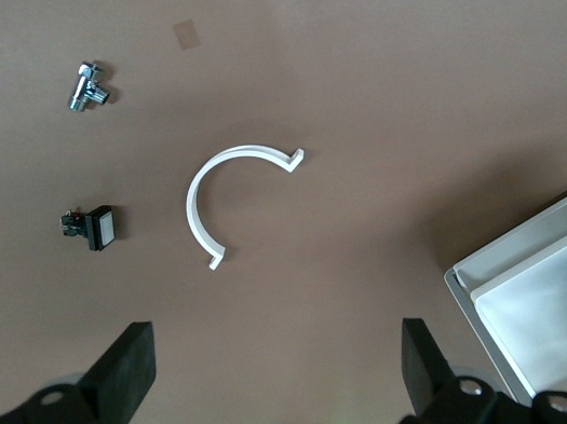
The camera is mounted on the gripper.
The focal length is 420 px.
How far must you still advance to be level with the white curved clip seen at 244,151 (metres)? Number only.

0.353

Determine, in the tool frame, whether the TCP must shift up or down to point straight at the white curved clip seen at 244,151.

up

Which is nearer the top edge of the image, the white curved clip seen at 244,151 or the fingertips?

The white curved clip seen at 244,151.

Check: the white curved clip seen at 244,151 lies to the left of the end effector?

Yes.

